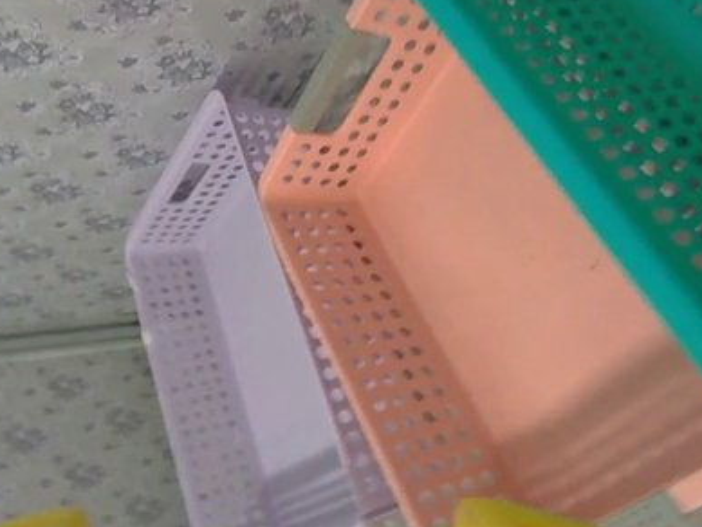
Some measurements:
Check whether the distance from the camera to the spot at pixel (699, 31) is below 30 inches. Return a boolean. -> true
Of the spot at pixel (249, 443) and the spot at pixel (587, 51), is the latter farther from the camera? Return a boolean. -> false
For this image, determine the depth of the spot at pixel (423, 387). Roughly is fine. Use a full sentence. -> The z-distance from the camera to the spot at pixel (423, 387) is 18 inches.
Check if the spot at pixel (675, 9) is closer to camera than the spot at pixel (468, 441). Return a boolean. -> true
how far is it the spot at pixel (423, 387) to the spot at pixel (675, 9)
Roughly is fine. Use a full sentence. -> The distance from the spot at pixel (423, 387) to the spot at pixel (675, 9) is 10 inches.
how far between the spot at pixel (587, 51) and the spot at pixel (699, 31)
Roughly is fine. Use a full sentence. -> The distance from the spot at pixel (587, 51) to the spot at pixel (699, 31) is 2 inches.
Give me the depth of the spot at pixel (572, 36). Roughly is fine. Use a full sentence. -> The image puts the spot at pixel (572, 36) at a depth of 13 inches.
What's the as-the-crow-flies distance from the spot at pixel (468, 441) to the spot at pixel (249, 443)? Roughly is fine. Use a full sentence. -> distance from the spot at pixel (468, 441) to the spot at pixel (249, 443) is roughly 12 inches
